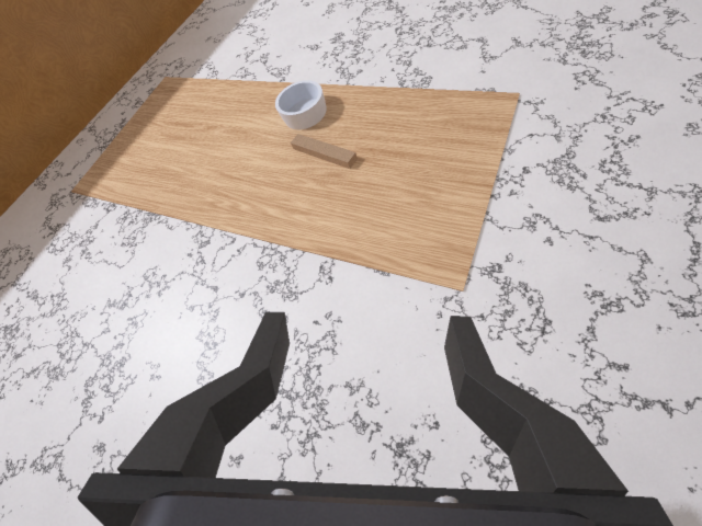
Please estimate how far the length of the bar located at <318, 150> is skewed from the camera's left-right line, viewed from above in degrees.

34

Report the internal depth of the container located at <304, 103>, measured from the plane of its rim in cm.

2

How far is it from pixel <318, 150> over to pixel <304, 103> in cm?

11

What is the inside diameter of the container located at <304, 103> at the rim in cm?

6

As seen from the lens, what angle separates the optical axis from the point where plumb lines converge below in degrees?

31

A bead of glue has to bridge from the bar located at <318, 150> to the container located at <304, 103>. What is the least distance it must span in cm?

2

